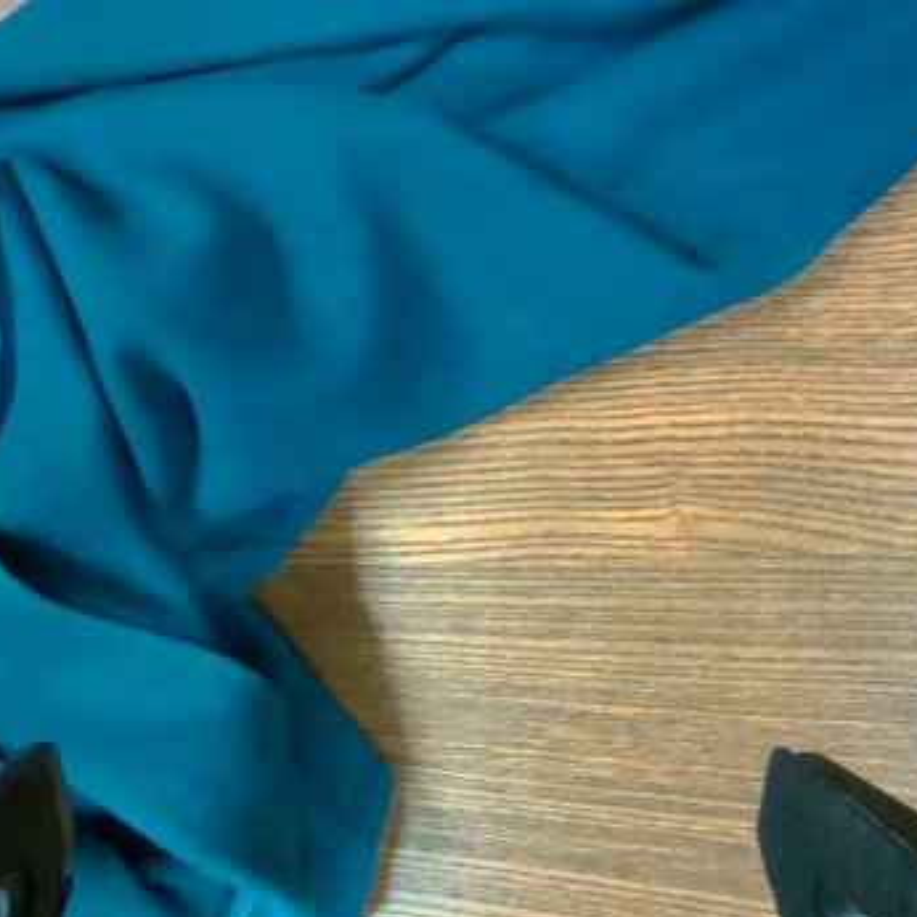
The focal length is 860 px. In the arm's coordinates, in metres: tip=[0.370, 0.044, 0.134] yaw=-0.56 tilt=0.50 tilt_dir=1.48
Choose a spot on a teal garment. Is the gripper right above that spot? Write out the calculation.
Teal garment: pixel (234, 234)
Where the gripper would land: (563, 608)
Error right in the picture ≈ -0.084 m
Error up in the picture ≈ 0.101 m
Picture right, in the arm's axes = (cos(yaw), sin(yaw)) = (cos(-0.56), sin(-0.56)) = (0.847, -0.531)
Picture up, in the arm's axes = (-sin(yaw), cos(yaw)) = (0.531, 0.847)
Move = error right · picture right + error up · picture up = -0.084 · (0.847, -0.531) + 0.101 · (0.531, 0.847) = (-0.018, 0.130) m
Goal = tip + move = (0.370, 0.044) + (-0.018, 0.130) = (0.352, 0.174) m
Length of the move = √((-0.018)² + 0.130²) = 0.131 m
Lined up (within 0.02 m)? 0.131 ≥ 0.02, so no
